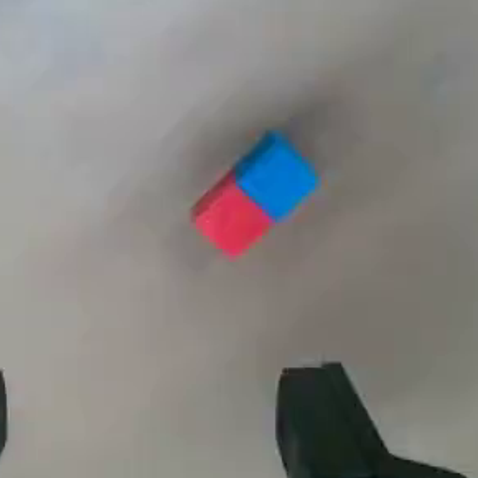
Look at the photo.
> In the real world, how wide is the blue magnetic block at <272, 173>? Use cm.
4 cm.
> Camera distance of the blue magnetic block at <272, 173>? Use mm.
361 mm.
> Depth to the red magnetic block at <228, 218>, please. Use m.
0.37 m.
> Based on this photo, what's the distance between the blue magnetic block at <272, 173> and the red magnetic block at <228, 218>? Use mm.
37 mm.
